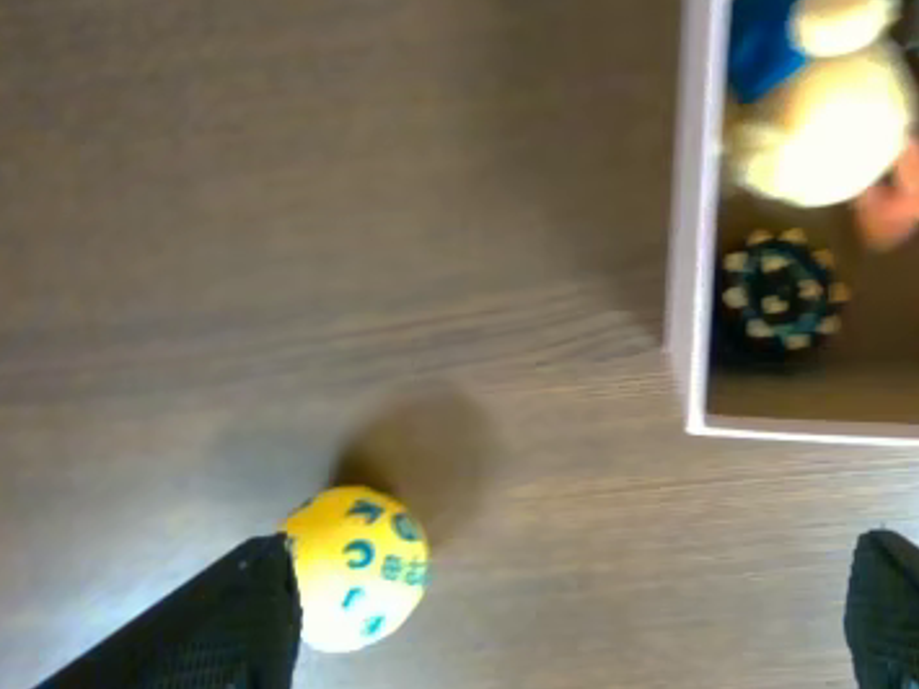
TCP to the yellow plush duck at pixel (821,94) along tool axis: 21.4 centimetres.
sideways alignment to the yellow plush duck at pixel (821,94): Right by 8.2 centimetres.
